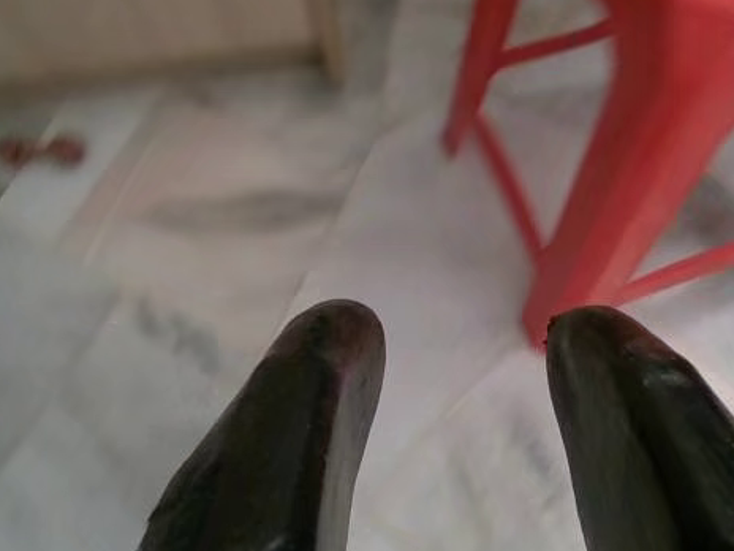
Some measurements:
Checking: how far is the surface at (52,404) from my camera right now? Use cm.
It's roughly 78.7 centimetres from the lens.

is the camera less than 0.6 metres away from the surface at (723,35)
yep

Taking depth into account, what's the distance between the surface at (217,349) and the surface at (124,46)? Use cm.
approx 38.6 centimetres

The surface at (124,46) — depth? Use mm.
The camera is 813 millimetres from the surface at (124,46).

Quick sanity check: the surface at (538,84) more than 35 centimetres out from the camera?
yep

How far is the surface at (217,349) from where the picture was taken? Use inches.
Maybe 30.6 inches.

